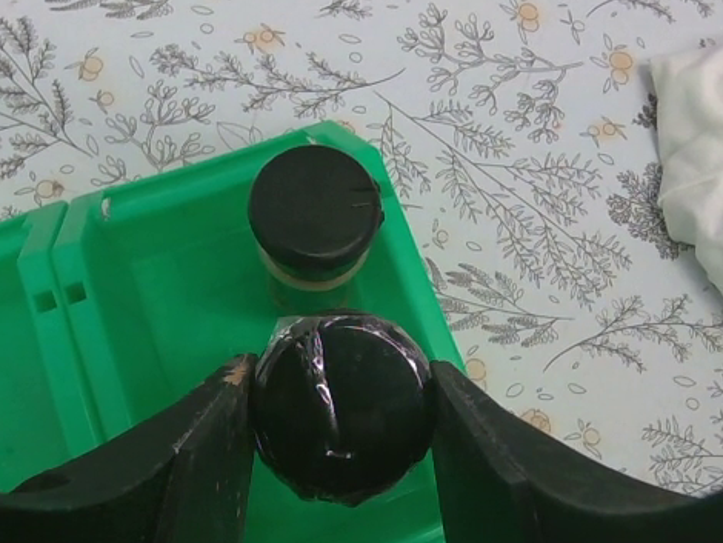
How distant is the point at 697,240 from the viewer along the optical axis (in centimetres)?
29.7

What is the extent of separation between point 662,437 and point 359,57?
0.244 m

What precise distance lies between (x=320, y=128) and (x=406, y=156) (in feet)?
0.209

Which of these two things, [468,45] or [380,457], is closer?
[380,457]

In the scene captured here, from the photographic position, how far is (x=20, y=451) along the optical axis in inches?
9.93

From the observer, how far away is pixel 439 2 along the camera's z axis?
338mm

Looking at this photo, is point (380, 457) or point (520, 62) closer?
point (380, 457)

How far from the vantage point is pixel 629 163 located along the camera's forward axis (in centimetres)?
32.4

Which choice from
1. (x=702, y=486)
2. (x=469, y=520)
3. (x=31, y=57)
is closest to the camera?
(x=469, y=520)

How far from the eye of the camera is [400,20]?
1.090 ft

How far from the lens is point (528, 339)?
0.963ft

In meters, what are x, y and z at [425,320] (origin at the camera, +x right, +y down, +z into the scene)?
(0.022, 0.017, 0.209)

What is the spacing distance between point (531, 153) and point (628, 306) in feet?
0.304

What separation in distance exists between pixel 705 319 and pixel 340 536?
21.1 cm

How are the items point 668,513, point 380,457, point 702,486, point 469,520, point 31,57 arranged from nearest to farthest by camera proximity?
point 668,513 < point 469,520 < point 380,457 < point 702,486 < point 31,57

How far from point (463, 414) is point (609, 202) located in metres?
0.247

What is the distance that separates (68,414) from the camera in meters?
0.188

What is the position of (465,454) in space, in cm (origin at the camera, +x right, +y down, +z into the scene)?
(1.7, 3.1, 10.0)

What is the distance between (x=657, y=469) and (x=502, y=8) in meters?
0.254

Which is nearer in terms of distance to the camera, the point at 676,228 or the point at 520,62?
the point at 676,228

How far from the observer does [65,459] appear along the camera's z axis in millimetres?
254

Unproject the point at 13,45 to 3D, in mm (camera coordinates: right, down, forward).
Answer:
(-177, -115, 305)

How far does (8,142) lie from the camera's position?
0.957 feet
